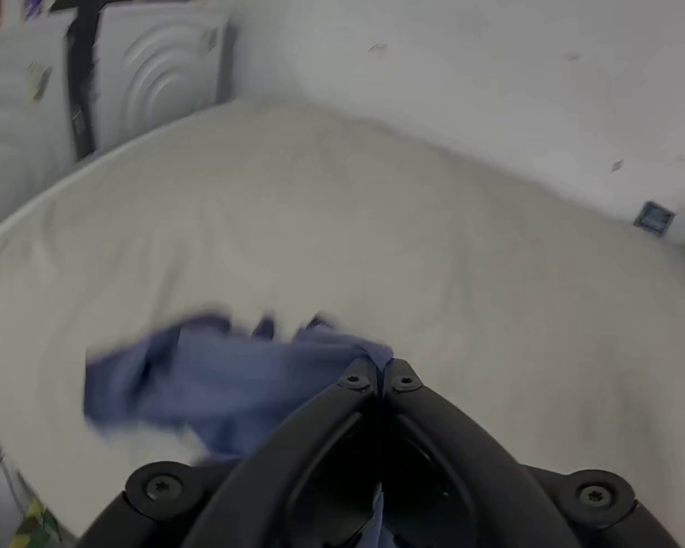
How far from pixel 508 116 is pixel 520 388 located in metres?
0.912

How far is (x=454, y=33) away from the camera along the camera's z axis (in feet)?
2.499

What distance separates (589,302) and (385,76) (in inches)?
37.22

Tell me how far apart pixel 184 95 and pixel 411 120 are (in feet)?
2.739

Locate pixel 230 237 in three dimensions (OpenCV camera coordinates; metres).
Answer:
(-0.177, -0.053, 0.478)

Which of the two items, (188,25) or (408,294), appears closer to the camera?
(408,294)

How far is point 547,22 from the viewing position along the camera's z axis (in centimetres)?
61.5

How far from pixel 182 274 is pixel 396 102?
929mm

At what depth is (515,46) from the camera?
2.336 feet

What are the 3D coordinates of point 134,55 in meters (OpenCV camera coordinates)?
(-0.629, -0.579, 0.630)

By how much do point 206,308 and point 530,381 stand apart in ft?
1.458

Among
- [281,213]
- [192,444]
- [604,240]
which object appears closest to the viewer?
[192,444]

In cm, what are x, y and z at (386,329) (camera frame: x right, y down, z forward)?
(5.6, 7.4, 41.1)

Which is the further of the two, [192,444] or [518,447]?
[518,447]

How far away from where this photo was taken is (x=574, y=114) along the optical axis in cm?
76.4

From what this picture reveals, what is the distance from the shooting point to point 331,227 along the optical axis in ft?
1.769

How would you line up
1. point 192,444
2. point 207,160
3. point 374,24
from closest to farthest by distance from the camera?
1. point 192,444
2. point 207,160
3. point 374,24

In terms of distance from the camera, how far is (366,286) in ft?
1.501

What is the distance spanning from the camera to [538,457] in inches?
11.71

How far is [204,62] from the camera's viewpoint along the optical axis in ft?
2.985

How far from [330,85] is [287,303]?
3.135 ft

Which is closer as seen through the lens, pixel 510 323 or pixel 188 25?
pixel 510 323

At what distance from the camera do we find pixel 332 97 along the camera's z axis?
1.056 m
